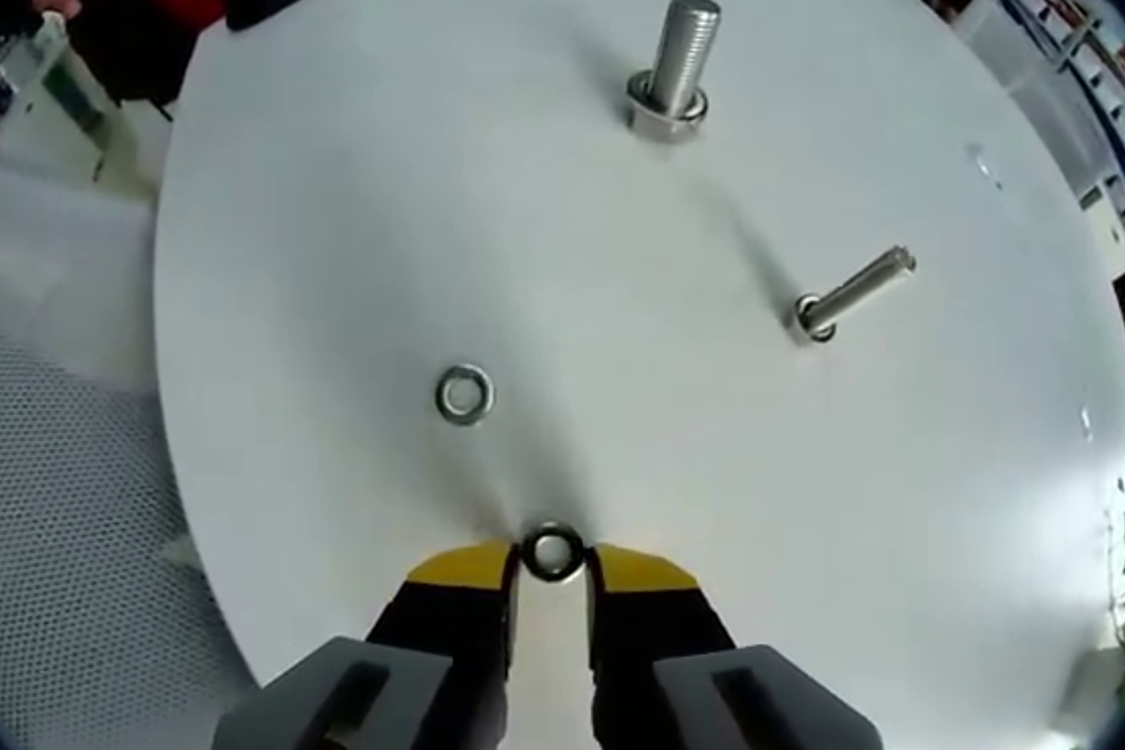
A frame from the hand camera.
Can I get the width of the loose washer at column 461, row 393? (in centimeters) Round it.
2 cm.
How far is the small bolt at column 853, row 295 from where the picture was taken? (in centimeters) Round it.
11 cm.
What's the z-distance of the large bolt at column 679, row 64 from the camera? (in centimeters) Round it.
12 cm.
